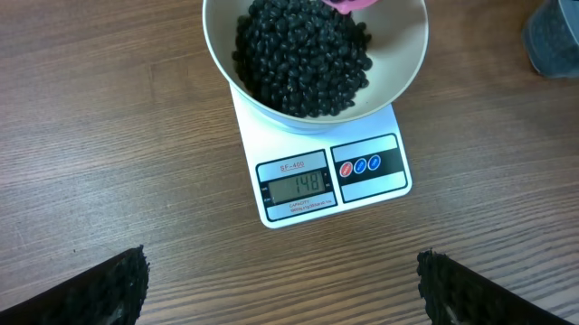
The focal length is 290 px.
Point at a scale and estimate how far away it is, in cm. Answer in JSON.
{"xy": [327, 172], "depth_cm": 28.0}
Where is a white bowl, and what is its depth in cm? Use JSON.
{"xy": [394, 18], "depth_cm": 25.2}
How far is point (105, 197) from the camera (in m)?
0.280
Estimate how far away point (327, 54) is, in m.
0.259
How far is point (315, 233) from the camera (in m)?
0.289
